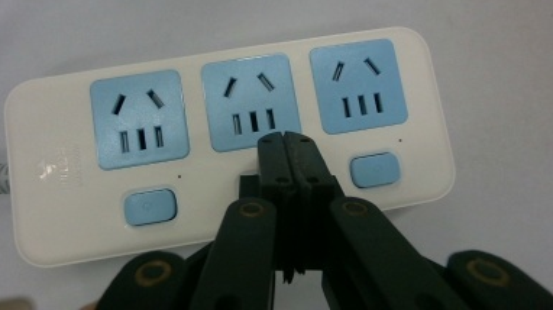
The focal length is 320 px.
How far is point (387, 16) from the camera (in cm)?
16.1
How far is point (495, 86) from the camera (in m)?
0.160
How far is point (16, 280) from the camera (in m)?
0.140
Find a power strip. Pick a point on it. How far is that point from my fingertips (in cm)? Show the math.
Where the fingertips would meet: at (284, 157), depth: about 11.4 cm
Power strip: at (132, 136), depth: about 11.9 cm
Forward = object depth - fingertip depth = 11.9 - 11.4 = 0.5 cm
Right of the fingertips: about -5.7 cm
Down from the fingertips: about -0.7 cm
Straight-line distance = sqrt(forward^2 + right^2 + down^2) = sqrt(0.5^2 + (-5.7)^2 + (-0.7)^2) = 5.8 cm
